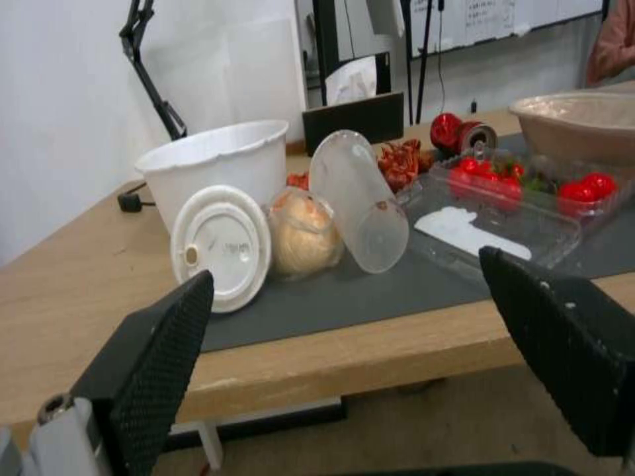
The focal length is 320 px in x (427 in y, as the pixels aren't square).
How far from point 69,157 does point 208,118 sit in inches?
14.41

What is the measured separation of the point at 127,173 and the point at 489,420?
1.21 m

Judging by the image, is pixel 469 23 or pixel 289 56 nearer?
pixel 289 56

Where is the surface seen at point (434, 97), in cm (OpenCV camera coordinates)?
(103.1, -98.1, 285.1)

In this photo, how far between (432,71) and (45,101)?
8.972 ft

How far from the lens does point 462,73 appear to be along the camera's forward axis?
2.80m

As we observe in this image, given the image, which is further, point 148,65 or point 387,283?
point 148,65

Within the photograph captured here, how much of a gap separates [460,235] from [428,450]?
0.85 meters

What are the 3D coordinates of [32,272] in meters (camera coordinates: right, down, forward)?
(-0.430, 0.030, 0.480)

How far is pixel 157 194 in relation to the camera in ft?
1.39

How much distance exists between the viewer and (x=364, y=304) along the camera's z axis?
283mm

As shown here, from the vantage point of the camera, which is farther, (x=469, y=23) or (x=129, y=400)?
(x=469, y=23)

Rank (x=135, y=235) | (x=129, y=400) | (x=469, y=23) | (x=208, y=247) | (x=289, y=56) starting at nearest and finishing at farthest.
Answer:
(x=129, y=400), (x=208, y=247), (x=135, y=235), (x=289, y=56), (x=469, y=23)

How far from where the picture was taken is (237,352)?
264mm

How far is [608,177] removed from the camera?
328 millimetres

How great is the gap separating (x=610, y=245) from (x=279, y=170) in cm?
36.7

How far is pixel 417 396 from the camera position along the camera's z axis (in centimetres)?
115.7

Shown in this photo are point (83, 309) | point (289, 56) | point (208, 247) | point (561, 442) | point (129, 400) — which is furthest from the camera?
point (561, 442)

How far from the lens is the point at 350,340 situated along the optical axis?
252 mm

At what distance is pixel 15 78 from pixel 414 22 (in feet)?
7.76

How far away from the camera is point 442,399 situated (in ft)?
3.71

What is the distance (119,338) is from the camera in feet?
0.28

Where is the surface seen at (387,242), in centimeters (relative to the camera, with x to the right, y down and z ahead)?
(6.6, -0.2, 30.5)
